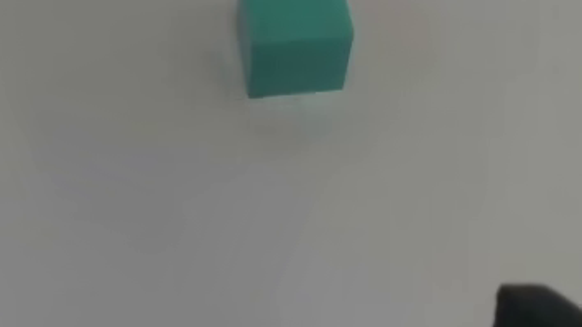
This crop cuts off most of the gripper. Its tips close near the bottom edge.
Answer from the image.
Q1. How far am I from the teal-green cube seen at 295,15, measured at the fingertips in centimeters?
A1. Approx. 26.9 cm

